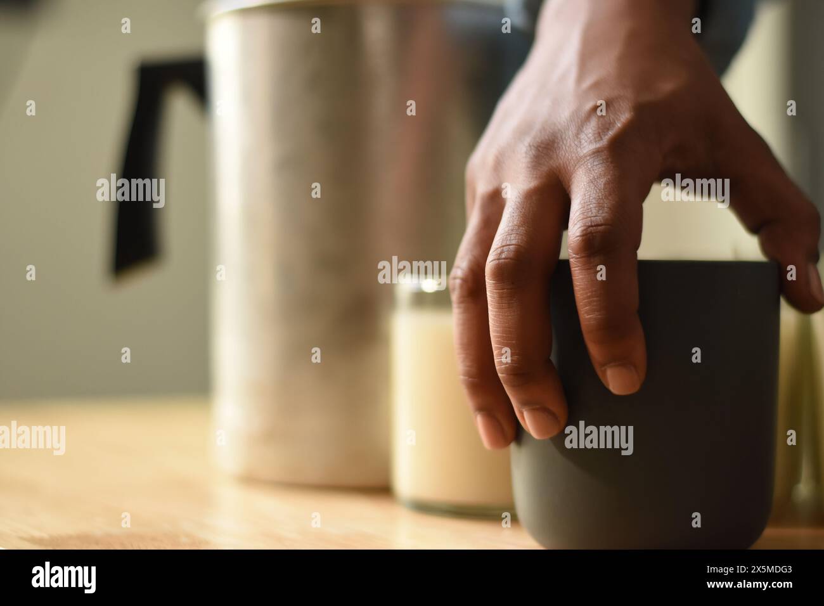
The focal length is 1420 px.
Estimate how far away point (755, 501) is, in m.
0.443
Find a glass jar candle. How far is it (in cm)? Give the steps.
Position in the image: (437, 416)
Endpoints: (406, 282), (461, 513)
Span in pixels = √((461 − 406)² + (513 − 282)²) = 237 px
Real span ≈ 8.8 cm
Depth = focal length × real span / span in pixels = 1420 × 8.8 / 237 = 52.7 cm
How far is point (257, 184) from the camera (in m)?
0.591
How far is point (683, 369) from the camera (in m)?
0.430
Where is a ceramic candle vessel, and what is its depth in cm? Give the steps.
Position in the image: (665, 424)
Endpoints: (585, 547), (759, 263)
Span in pixels = √((759 − 585)² + (547 − 263)²) = 333 px
Real span ≈ 10.1 cm
Depth = focal length × real span / span in pixels = 1420 × 10.1 / 333 = 43.1 cm
